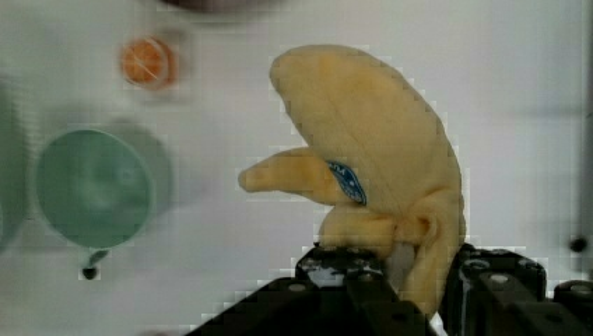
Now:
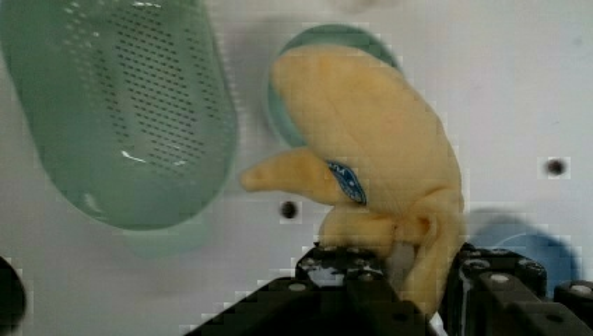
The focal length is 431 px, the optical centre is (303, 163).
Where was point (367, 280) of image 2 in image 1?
on the gripper
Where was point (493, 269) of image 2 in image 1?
on the gripper
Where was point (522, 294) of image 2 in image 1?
on the gripper
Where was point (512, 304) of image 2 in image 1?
on the gripper
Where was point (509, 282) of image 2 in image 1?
on the gripper
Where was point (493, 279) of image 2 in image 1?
on the gripper
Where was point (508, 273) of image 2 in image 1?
on the gripper
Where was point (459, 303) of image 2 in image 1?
on the gripper
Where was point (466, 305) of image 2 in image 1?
on the gripper
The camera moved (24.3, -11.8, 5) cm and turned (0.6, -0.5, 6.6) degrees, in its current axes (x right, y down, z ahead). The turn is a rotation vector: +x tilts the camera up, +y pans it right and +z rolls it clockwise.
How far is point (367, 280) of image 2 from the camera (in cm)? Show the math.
In image 1: it moves with the camera, so can't triangulate
Depth ≈ 11.4 cm
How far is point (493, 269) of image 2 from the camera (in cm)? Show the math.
In image 1: it moves with the camera, so can't triangulate
Depth ≈ 13.4 cm
